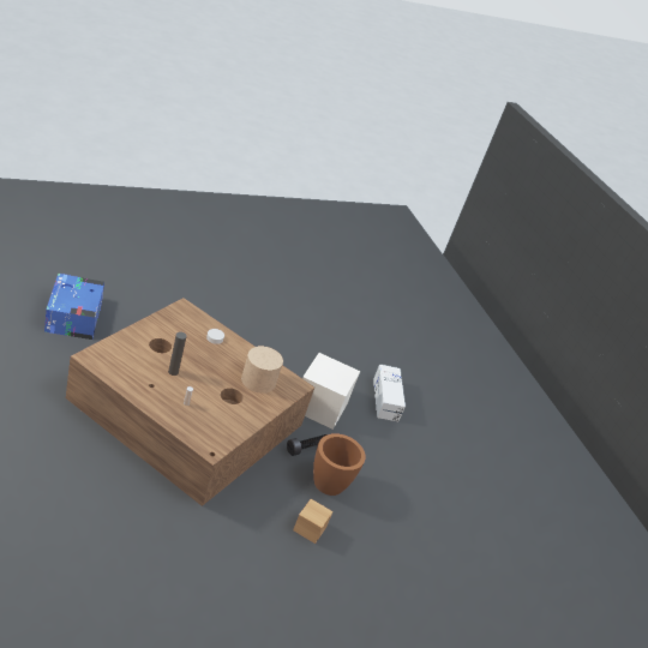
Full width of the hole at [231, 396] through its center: 26 millimeters
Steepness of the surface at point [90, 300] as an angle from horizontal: 0 degrees
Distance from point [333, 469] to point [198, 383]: 174 millimeters
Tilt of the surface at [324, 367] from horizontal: 0 degrees
